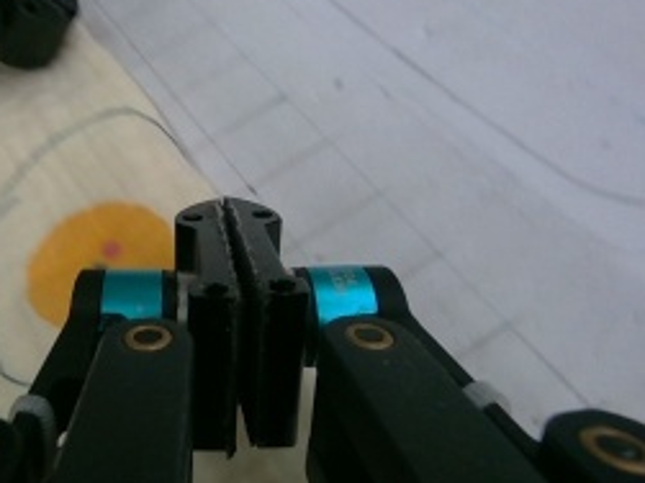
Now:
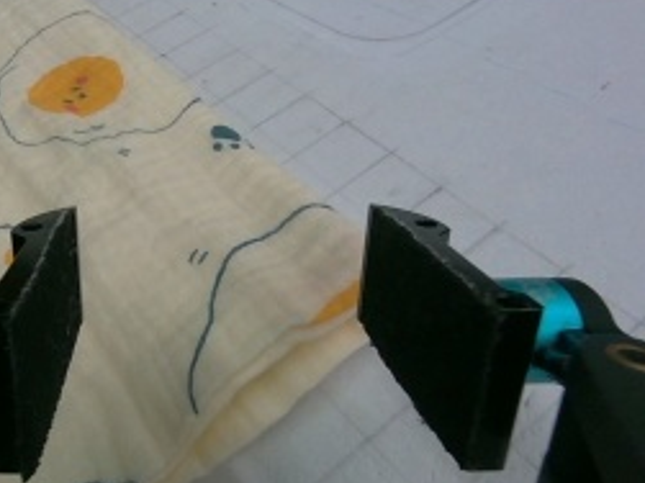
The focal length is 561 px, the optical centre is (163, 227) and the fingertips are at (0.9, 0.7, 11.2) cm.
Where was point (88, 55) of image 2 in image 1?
[124, 200]
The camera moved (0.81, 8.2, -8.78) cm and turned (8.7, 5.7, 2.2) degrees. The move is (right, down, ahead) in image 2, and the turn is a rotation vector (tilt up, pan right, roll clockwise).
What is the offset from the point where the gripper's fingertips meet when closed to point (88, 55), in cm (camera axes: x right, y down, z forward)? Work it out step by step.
In image 1: (124, 200)
Lens distortion: small
Without the rotation = (124, 200) rotated by (-8.7, -5.7, -2.2) degrees = (68, 288)
Parallax in y = 288 - 55 = 233 px
Pixels from centre = 288 - 227 = 61 px
Depth = (focal length × move down - pixels from centre × move ahead) / parallax = (561 × 8.2 - 61 × (-8.78)) / 233 = (4600.2 - (-535.58)) / 233 = 5135.78 / 233 = 22.0 cm
Right of the camera = (x - centre x) × depth / focal length = (88 - 163) × 22.0 / 561 = -2.9 cm
Down from the camera = (y - centre y) × depth / focal length = (55 - 227) × 22.0 / 561 = -6.7 cm
Offset = (right, down, depth) - fingertips = (-2.9, -6.7, 22.0) - (0.9, 0.7, 11.2) = (-3.8, -7.4, 10.8) cm
Would closing now pinch that exact spot? no
